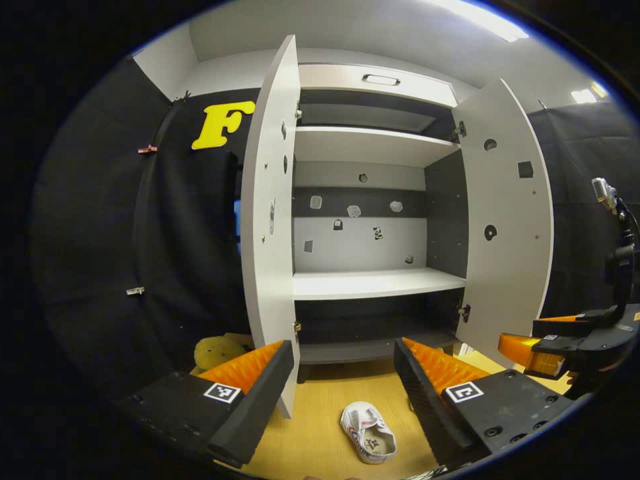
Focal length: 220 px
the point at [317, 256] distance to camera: 0.741 meters
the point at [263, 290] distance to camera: 0.244 meters
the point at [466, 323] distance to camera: 0.438 meters
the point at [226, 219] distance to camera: 0.797 meters
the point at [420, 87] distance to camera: 0.476 meters
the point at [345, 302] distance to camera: 0.736 meters
